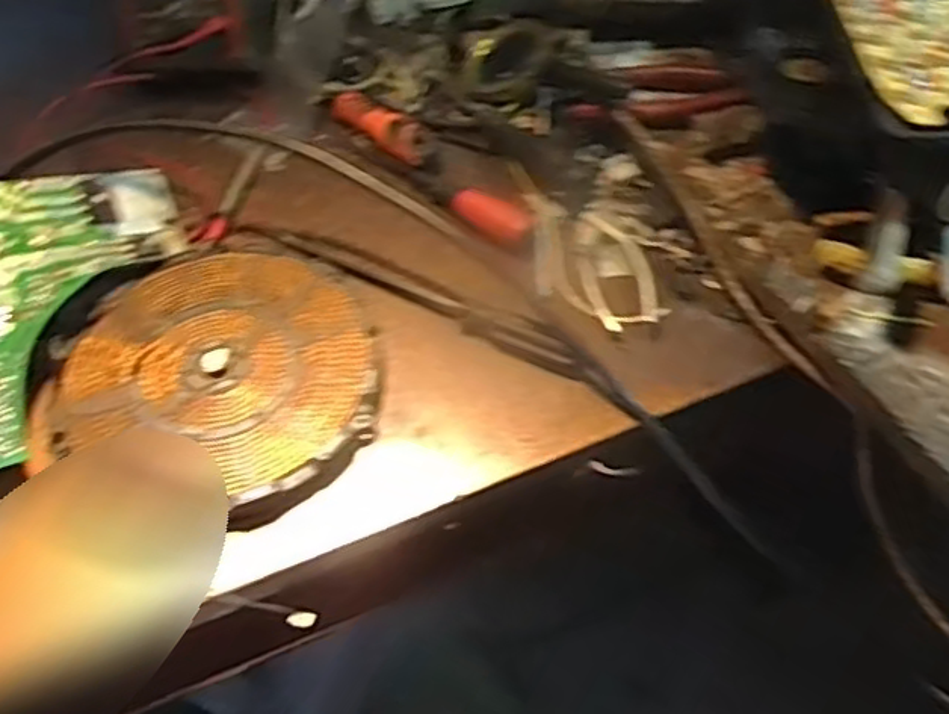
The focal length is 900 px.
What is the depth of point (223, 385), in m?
0.51
